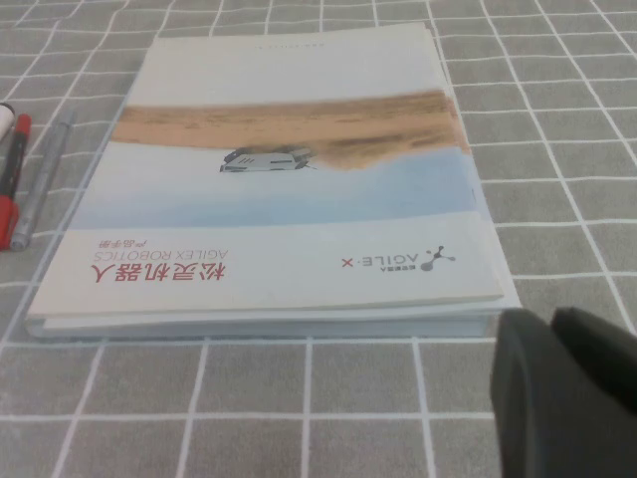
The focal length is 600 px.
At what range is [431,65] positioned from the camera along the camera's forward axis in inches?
16.98

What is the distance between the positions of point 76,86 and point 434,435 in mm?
383

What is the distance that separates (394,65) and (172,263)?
0.776 feet

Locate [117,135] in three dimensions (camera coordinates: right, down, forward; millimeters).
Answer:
(-120, -69, 378)

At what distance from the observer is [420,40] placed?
464 mm

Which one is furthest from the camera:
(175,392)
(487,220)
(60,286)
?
(487,220)

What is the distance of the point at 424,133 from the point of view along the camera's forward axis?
1.197 feet

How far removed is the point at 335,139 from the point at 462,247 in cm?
11.6

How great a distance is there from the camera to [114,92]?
1.510ft

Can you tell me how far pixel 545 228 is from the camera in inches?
12.78

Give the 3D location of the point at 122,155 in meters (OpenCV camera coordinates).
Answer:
(-0.112, -0.054, 0.362)

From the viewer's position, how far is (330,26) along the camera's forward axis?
53.7 centimetres

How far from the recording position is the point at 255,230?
30.7 centimetres

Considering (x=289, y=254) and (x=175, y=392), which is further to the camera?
(x=289, y=254)

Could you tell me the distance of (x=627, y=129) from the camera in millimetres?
392

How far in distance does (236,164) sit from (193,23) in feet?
0.857

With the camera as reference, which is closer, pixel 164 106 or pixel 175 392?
pixel 175 392

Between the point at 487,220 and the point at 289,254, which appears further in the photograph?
the point at 487,220

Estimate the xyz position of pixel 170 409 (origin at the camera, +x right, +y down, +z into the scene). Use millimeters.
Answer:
(-58, 69, 252)

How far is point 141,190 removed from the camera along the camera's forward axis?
33.6 centimetres

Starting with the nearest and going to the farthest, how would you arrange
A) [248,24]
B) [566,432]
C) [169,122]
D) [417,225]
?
[566,432] < [417,225] < [169,122] < [248,24]

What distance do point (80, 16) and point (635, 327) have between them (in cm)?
53.9

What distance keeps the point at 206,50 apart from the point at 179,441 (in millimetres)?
321
